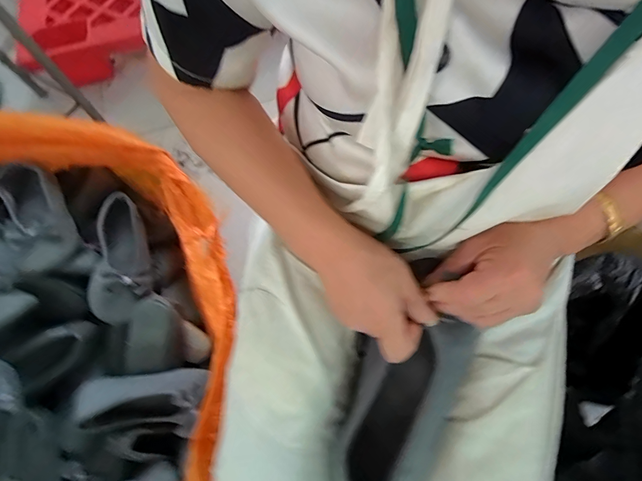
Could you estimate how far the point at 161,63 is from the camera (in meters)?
0.265

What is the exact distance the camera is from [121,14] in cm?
104.1

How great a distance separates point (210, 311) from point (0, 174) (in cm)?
47.9

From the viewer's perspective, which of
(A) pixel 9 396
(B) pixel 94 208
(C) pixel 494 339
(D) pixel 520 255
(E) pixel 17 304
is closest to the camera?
(D) pixel 520 255

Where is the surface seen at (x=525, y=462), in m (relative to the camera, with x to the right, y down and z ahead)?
(0.178, 0.193, 0.292)

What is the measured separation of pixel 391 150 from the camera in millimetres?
209

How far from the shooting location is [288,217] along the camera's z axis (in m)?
0.289

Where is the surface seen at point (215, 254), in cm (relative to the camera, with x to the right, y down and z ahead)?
(-16.9, 2.3, 53.8)

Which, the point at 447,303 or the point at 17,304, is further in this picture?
the point at 17,304

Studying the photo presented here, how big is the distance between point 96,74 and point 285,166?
1152mm

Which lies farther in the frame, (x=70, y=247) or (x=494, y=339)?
(x=70, y=247)

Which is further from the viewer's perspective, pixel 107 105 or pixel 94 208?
pixel 107 105

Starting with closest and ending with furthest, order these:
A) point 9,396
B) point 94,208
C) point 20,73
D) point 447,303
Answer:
point 447,303 → point 9,396 → point 94,208 → point 20,73

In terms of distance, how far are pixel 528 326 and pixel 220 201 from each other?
1.536ft

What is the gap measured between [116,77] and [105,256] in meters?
0.748

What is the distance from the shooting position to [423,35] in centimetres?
16.3

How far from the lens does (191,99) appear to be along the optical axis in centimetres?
28.3

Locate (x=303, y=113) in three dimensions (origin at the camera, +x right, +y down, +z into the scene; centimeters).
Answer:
(-1.6, -11.6, 30.9)

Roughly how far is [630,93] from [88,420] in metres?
0.684

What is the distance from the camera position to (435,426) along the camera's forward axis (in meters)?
0.298

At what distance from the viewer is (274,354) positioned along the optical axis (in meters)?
0.322

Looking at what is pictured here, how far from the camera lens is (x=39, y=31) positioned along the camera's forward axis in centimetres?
100.1

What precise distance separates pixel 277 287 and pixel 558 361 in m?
0.282
